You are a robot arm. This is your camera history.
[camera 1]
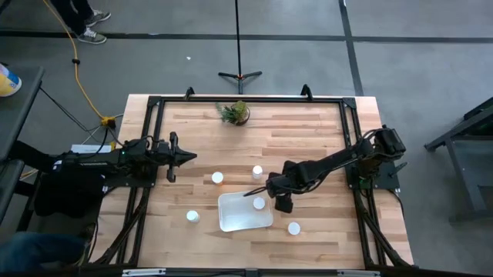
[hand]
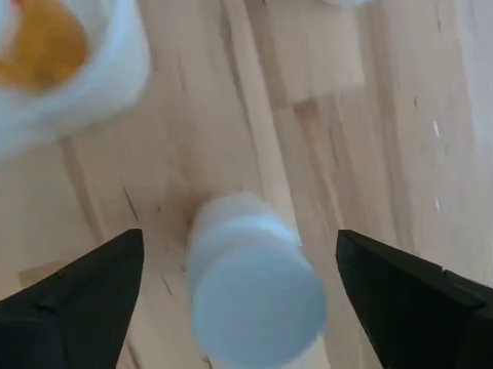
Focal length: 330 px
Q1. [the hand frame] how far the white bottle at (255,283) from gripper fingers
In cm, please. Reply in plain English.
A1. Something like 2.9 centimetres.

